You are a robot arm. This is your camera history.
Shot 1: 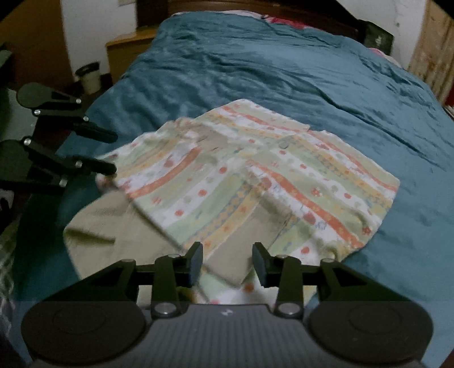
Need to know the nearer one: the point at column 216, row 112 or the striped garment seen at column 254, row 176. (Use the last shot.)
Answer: the striped garment seen at column 254, row 176
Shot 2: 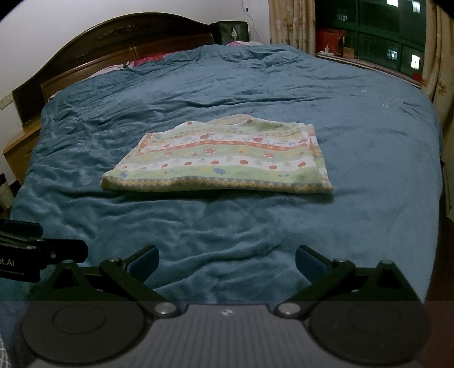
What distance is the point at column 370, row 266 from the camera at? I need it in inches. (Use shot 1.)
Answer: 6.8 inches
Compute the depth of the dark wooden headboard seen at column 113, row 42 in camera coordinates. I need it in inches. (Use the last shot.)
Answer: 51.1 inches
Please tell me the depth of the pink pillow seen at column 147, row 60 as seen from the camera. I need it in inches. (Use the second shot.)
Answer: 56.0 inches
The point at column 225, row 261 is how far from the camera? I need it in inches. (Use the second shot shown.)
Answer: 7.5 inches
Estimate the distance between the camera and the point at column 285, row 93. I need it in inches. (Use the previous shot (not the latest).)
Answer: 17.4 inches
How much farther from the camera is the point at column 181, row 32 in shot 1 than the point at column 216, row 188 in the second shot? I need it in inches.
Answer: 28.2 inches
